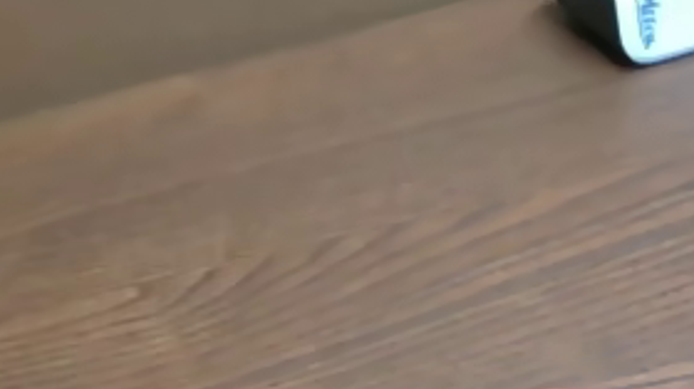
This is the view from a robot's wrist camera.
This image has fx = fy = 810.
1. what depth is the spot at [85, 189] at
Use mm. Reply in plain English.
In this image, the depth of the spot at [85, 189] is roughly 491 millimetres.
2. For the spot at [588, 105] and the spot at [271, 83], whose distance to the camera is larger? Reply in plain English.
Of the spot at [588, 105] and the spot at [271, 83], the more distant from the viewpoint is the spot at [271, 83].
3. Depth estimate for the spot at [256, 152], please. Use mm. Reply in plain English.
Relative to the camera, the spot at [256, 152] sits at a depth of 488 millimetres.
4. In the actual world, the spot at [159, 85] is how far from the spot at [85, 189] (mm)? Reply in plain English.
A straight line from the spot at [159, 85] to the spot at [85, 189] would be 136 millimetres long.
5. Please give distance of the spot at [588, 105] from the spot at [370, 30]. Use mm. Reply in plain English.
As the crow flies, the spot at [588, 105] to the spot at [370, 30] is 194 millimetres.
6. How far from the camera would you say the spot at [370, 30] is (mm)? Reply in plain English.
The camera sees the spot at [370, 30] at a depth of 602 millimetres.
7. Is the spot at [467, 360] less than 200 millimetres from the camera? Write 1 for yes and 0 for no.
0
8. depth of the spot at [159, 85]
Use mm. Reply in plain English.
The spot at [159, 85] is at a depth of 599 millimetres.
